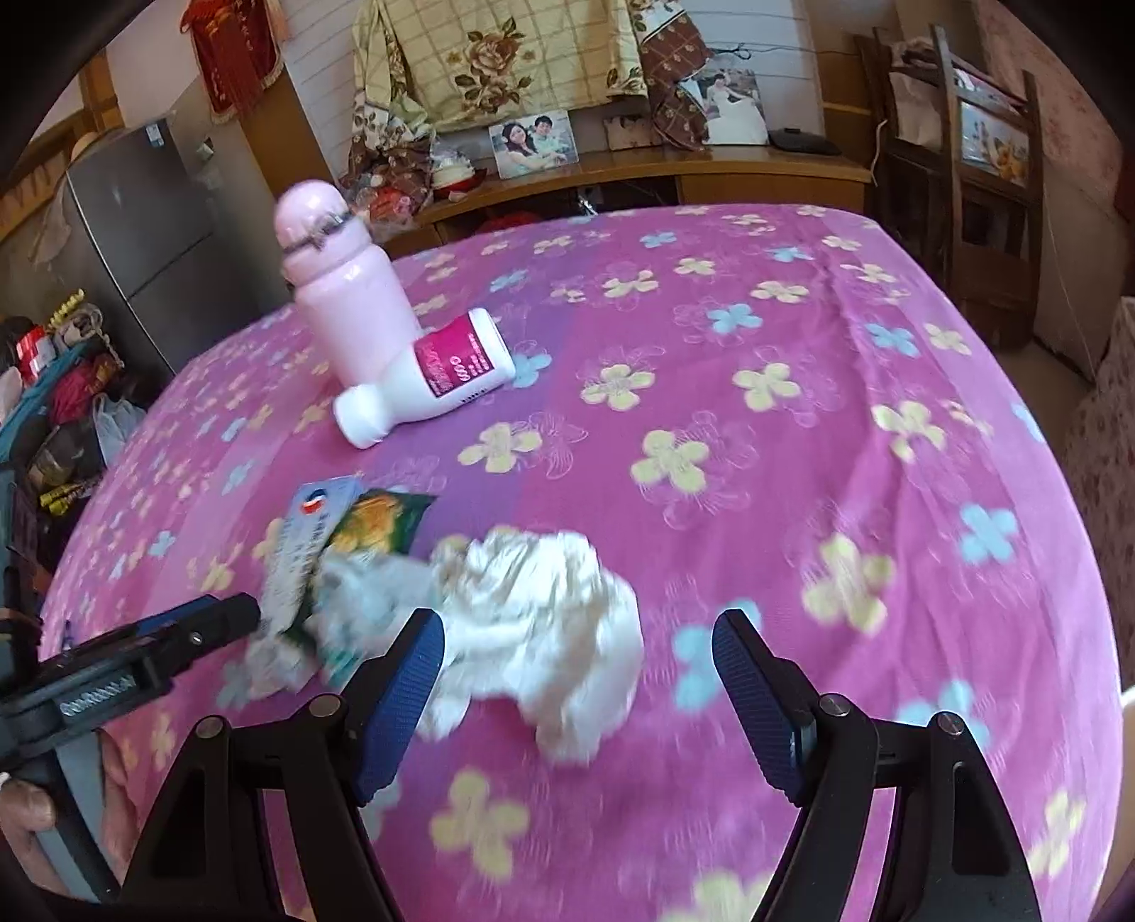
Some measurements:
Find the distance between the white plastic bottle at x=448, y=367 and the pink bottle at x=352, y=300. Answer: Somewhere around 3.1 inches.
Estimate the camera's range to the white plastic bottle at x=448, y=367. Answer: That's 8.9 inches.
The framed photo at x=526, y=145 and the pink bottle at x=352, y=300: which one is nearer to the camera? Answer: It looks like the pink bottle is nearer.
